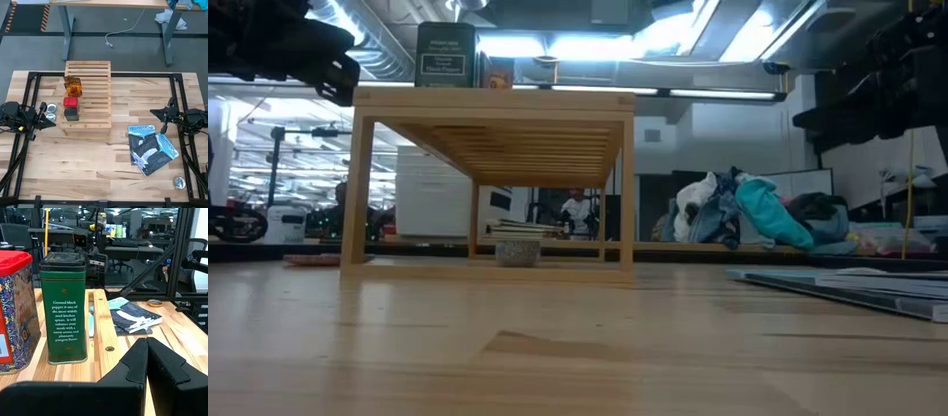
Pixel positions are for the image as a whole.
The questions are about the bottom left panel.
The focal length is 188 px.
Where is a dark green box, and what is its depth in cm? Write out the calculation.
Pixel: (63, 309)
Opposite edges: (44, 308), (84, 307)
Span in the image = √((84 − 44)² + (308 − 307)²) = 40 px
True span ≈ 2.8 cm
Distance from the camera = focal length × true span ÷ span in the image = 188 × 2.8 ÷ 40 = 13.2 cm
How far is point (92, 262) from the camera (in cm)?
57.6
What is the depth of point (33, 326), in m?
0.17
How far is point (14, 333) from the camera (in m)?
0.13
